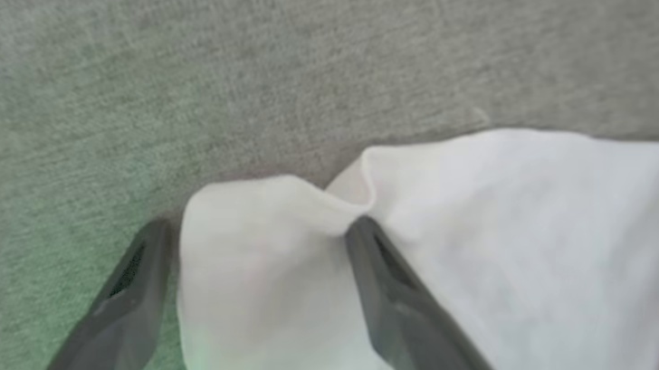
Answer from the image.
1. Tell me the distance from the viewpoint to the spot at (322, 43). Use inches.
3.9
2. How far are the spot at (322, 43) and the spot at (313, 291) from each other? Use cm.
5.6
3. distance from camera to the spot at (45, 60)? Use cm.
9.3
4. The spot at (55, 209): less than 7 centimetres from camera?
no
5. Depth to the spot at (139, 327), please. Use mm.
75
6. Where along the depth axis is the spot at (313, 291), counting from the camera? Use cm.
10.3
